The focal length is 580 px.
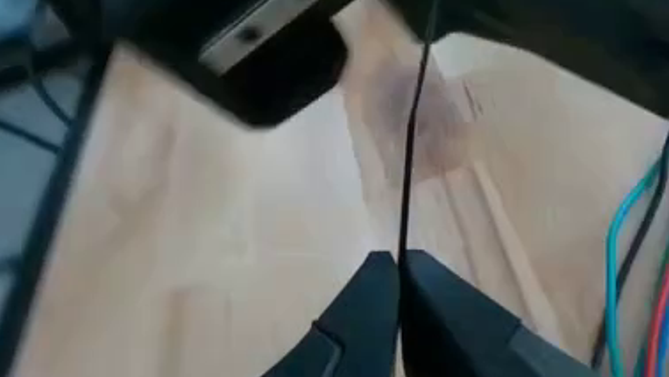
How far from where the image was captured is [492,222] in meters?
0.19

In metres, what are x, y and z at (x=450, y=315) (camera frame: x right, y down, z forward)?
(0.016, 0.017, 0.077)

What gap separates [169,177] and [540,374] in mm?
236

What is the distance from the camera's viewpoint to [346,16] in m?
0.32

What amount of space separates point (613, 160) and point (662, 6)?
0.384 ft

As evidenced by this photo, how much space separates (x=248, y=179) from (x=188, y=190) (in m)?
0.03

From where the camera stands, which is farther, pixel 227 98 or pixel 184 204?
pixel 184 204

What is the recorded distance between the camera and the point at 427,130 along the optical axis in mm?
228

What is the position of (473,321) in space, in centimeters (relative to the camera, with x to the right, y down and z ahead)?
(1.8, 1.7, 7.5)

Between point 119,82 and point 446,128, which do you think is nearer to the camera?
point 446,128

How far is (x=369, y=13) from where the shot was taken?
0.31 meters

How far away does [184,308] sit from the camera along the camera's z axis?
0.21 meters

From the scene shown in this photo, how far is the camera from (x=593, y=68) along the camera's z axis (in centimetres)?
8.5

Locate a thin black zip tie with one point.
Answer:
(413, 115)

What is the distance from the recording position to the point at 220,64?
158 millimetres

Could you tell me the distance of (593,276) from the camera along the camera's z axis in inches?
6.29

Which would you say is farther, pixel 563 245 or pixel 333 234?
pixel 333 234

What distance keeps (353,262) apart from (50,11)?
34.3cm
